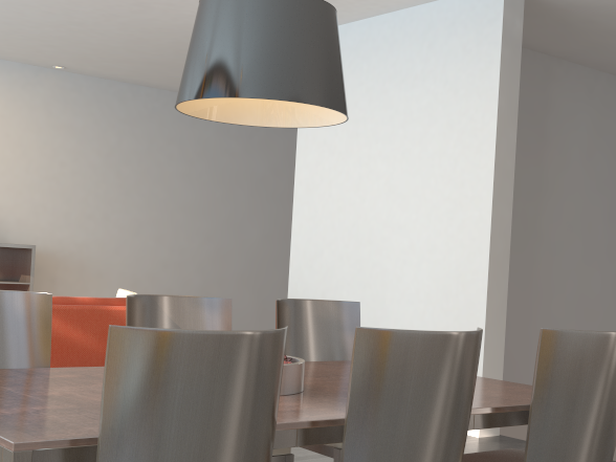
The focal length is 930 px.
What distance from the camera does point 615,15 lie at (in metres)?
7.10

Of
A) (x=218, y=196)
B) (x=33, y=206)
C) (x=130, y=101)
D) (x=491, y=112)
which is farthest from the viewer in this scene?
(x=218, y=196)

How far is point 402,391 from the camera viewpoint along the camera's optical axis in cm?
238

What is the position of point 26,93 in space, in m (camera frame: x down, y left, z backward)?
(-1.51, 3.10, -10.27)

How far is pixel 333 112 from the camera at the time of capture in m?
3.18

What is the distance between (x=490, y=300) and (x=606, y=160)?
330 cm

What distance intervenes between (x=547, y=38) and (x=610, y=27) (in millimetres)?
580

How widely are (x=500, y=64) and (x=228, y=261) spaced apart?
20.2 feet

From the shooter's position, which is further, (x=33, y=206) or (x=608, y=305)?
(x=33, y=206)

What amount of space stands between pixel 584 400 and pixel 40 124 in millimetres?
8594

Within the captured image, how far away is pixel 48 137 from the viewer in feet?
34.2

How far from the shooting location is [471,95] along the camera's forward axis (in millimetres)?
6651

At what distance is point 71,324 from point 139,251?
5.74 metres

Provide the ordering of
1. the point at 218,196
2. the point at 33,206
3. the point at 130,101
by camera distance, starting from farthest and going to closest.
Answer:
the point at 218,196
the point at 130,101
the point at 33,206

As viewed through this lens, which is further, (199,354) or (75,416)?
(75,416)

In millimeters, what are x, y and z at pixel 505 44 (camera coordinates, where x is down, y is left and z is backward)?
(-1293, -1371, -6502)

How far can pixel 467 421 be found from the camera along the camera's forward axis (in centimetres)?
257

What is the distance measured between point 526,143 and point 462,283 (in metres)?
2.23

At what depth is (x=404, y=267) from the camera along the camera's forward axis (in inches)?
278

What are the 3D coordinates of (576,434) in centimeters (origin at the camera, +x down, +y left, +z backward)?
(63, -84, -288)

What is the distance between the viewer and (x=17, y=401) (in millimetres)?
2444

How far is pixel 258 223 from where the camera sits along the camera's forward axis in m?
12.2

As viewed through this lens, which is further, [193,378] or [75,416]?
[75,416]
